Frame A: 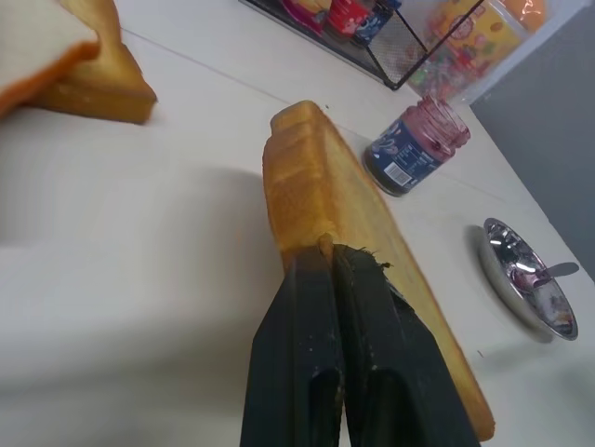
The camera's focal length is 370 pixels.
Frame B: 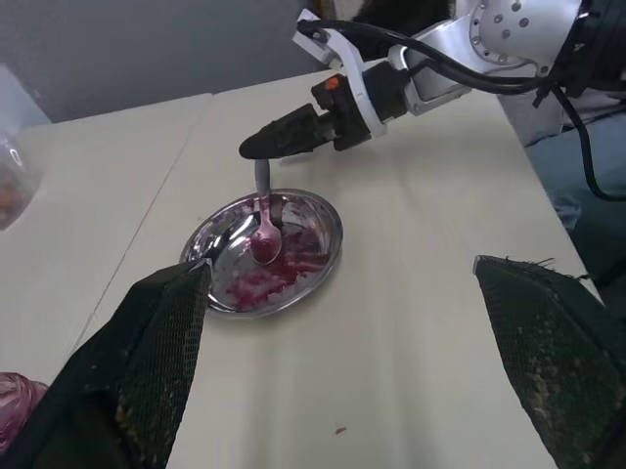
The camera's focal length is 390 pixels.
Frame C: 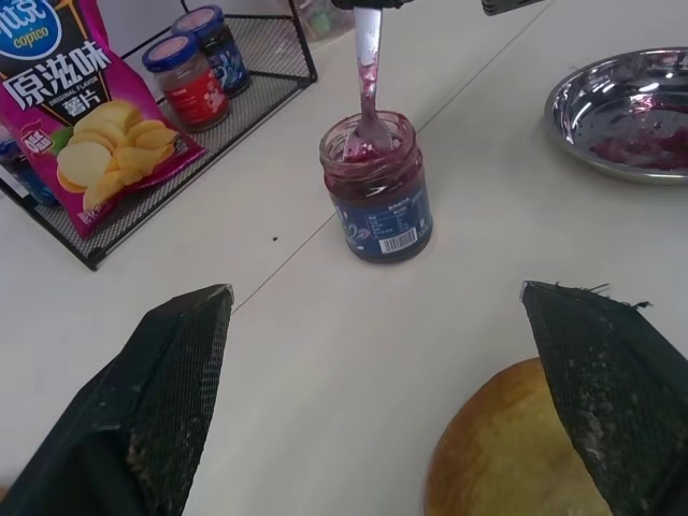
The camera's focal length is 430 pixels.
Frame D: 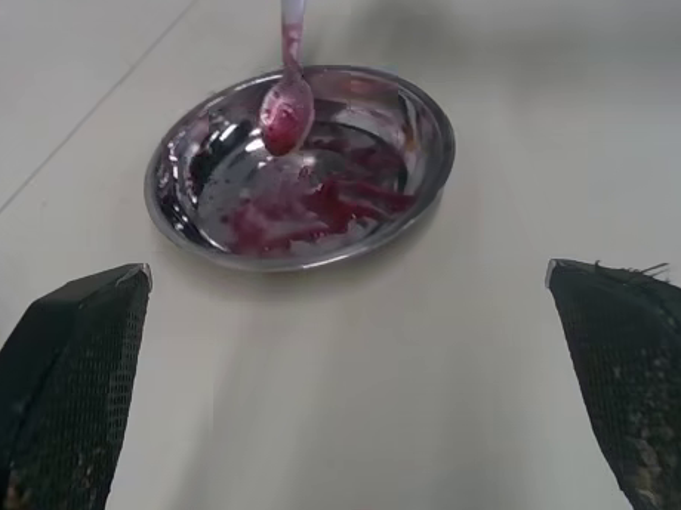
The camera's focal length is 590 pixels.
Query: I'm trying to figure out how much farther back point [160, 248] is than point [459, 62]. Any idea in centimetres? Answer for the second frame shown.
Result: 12cm
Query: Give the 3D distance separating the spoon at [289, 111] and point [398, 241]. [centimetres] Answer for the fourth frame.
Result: 8cm
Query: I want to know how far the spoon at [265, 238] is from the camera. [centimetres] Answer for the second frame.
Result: 34cm
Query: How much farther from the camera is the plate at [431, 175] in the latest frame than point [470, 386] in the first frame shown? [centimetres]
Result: 11cm
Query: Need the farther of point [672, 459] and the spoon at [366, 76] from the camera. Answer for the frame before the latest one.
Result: The spoon at [366, 76]
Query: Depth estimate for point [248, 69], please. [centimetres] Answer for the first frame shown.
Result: 31cm
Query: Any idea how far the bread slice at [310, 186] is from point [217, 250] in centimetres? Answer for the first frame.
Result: 8cm
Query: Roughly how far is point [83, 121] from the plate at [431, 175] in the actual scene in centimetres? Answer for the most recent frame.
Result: 22cm
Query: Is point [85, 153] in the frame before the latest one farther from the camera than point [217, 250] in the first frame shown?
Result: Yes
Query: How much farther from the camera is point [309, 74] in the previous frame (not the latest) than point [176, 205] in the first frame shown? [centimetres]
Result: 29cm
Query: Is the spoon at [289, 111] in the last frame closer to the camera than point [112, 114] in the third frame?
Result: Yes
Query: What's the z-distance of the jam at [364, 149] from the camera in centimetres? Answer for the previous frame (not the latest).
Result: 23cm
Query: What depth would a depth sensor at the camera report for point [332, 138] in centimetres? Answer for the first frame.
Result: 16cm
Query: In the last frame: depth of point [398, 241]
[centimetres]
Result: 25cm
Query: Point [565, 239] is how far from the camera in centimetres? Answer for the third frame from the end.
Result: 28cm
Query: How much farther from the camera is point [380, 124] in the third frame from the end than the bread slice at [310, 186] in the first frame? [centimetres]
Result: 18cm
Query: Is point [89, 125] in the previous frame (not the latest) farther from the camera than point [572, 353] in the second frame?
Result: Yes
